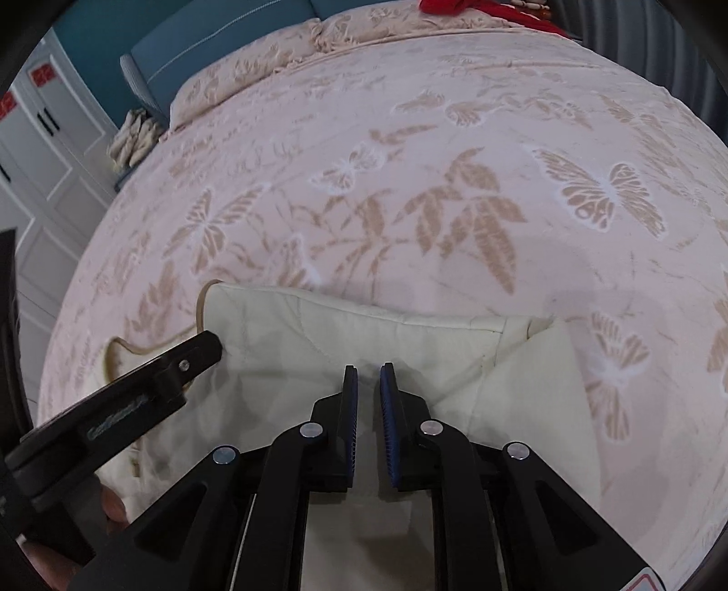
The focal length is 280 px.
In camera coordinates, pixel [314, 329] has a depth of 14.1 centimeters.
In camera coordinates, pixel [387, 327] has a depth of 13.3 centimeters.
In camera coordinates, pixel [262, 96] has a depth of 52.8 centimeters.
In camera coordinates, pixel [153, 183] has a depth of 47.3 centimeters.
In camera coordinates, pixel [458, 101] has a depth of 25.8 centimeters.
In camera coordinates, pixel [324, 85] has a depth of 41.7 centimeters.
